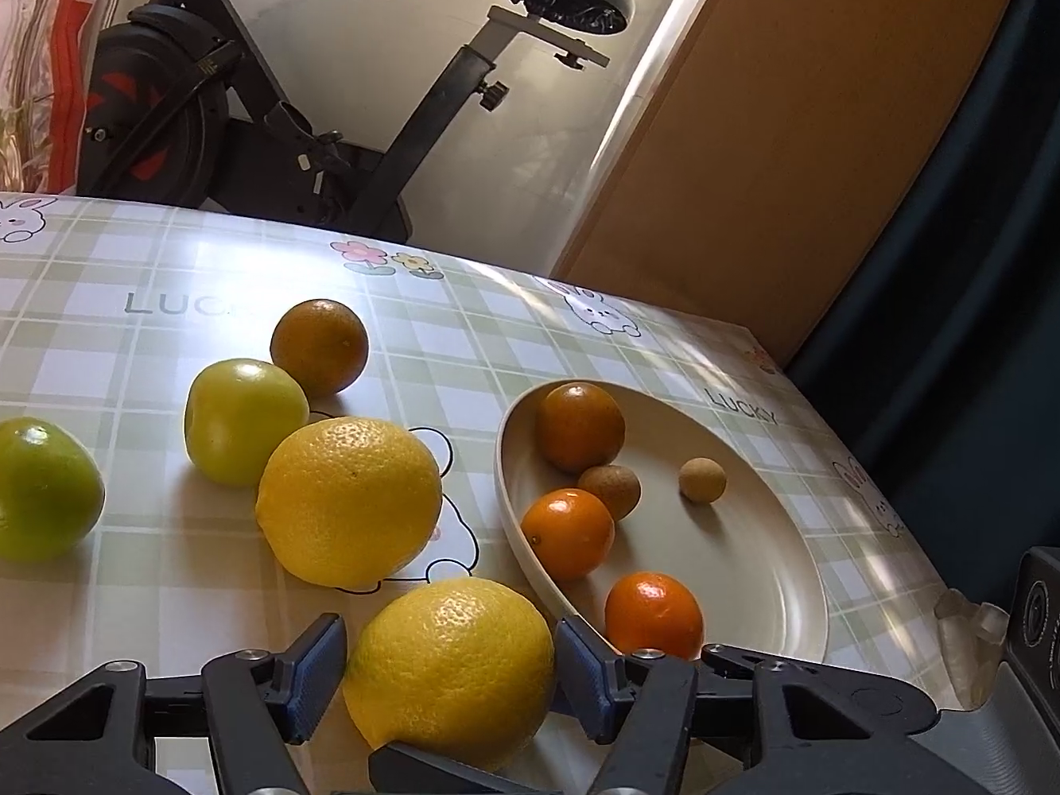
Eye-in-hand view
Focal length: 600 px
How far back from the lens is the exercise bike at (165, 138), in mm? 886mm
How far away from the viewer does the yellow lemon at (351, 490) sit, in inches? 6.8in
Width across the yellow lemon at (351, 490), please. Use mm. 58mm
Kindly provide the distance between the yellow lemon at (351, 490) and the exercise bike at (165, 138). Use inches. 42.9in
